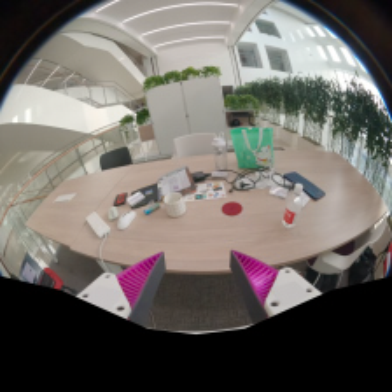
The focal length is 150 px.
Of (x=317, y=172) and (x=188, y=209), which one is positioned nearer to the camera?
(x=188, y=209)

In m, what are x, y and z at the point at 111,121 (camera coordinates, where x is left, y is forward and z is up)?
(2.737, 3.886, 2.344)

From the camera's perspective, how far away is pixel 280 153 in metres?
1.101

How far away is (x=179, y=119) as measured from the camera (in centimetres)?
275.7

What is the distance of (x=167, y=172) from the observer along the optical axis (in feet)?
3.433

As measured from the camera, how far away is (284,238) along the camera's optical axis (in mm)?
463

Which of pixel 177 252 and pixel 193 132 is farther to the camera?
pixel 193 132

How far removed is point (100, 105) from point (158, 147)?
279.0 centimetres

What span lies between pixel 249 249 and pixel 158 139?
3.012m

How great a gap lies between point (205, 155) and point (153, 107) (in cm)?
213.7

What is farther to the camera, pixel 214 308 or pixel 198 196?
pixel 214 308

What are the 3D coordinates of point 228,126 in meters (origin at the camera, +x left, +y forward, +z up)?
(-0.682, 3.048, 1.484)

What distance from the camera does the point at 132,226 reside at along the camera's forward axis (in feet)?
2.083

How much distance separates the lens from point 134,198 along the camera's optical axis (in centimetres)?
76.5

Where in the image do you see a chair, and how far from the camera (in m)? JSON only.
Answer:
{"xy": [116, 158], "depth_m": 1.616}

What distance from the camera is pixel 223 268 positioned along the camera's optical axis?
42.1cm

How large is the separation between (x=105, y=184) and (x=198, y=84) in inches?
99.09

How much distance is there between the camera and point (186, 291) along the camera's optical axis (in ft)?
3.960
